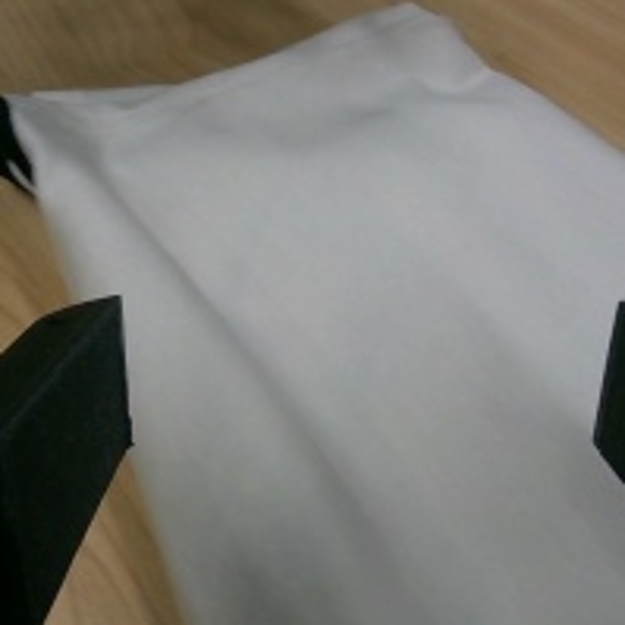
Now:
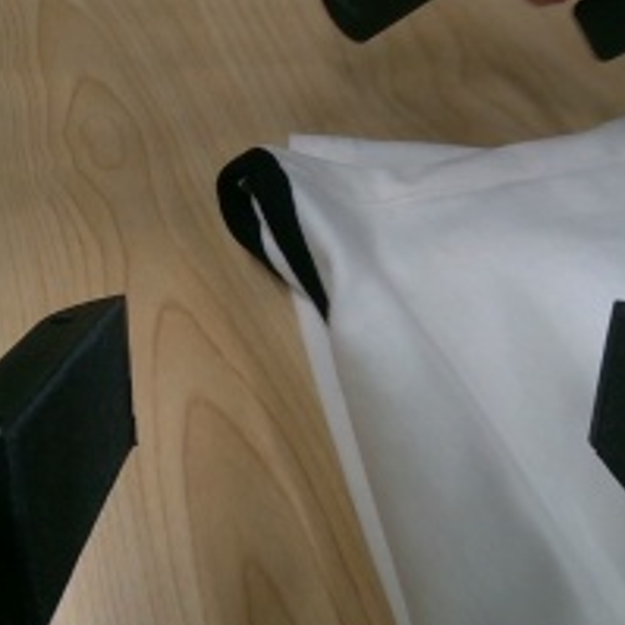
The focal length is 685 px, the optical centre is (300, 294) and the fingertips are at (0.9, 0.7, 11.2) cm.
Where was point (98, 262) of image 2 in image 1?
out of view
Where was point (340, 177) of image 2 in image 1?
[73, 112]
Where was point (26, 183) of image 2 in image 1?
out of view
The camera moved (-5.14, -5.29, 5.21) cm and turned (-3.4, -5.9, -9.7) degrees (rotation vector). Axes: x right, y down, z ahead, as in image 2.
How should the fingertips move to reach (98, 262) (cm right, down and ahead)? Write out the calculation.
In image 1: out of view, so can't triangulate
Estimated depth: about 18.2 cm
Right of the camera = (x - centre x) * depth / focal length = (98 - 300) * 18.2 / 685 = -5.4 cm
Down from the camera = (y - centre y) * depth / focal length = (262 - 294) * 18.2 / 685 = -0.9 cm
Offset = (right, down, depth) - fingertips = (-5.4, -0.9, 18.2) - (0.9, 0.7, 11.2) = (-6.3, -1.6, 7.0) cm
Between the fingers? no
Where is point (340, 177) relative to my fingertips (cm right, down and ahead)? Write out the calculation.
In image 1: (73, 112)
Lens distortion: small
With the camera's turn undone = (73, 112) rotated by (3.4, 5.9, 9.7) degrees = (182, 43)
Disparity in x = 182 - 340 = -158 px
Pixels from centre = 182 - 300 = -118 px
Depth = (focal length * move right - pixels from centre * move ahead) / disparity = (685 * (-5.14) - (-118) * 5.21) / (-158) = (-3520.9 - (-614.78)) / (-158) = -2906.12 / (-158) = 18.4 cm
Right of the camera = (x - centre x) * depth / focal length = (340 - 300) * 18.4 / 685 = 1.1 cm
Down from the camera = (y - centre y) * depth / focal length = (177 - 294) * 18.4 / 685 = -3.1 cm
Offset = (right, down, depth) - fingertips = (1.1, -3.1, 18.4) - (0.9, 0.7, 11.2) = (0.2, -3.8, 7.2) cm
Between the fingers? no
